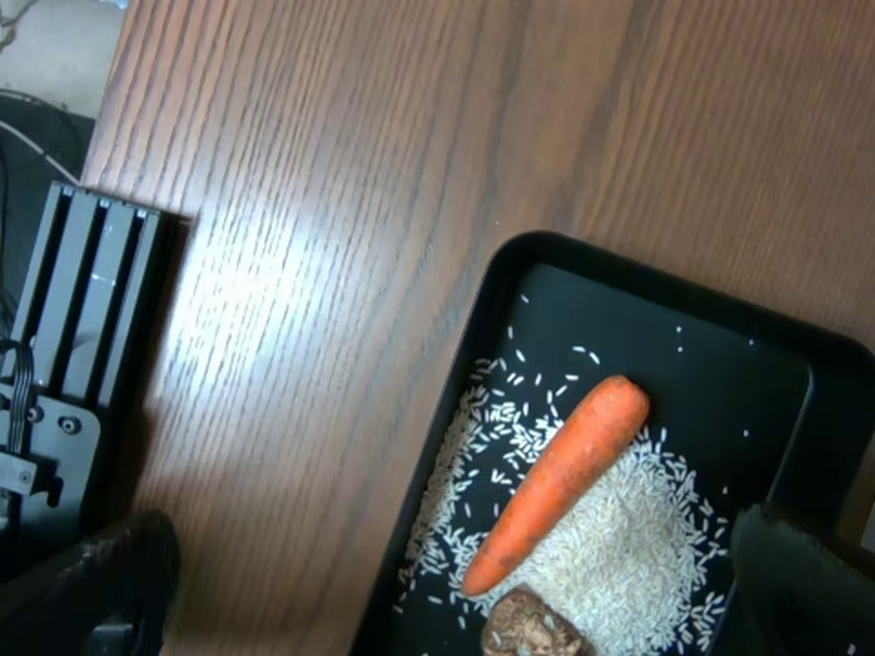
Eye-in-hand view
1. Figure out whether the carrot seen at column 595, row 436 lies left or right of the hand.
right
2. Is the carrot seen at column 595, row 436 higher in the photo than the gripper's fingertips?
yes
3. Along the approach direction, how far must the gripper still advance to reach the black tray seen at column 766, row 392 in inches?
7.2 inches
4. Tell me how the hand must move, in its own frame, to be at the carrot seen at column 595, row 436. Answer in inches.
right 2.6 inches; down 3.7 inches; forward 6.1 inches
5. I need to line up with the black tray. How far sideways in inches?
right 6.2 inches
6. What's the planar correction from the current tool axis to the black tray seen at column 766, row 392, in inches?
right 6.2 inches; down 3.5 inches
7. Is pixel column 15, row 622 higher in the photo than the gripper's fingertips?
no
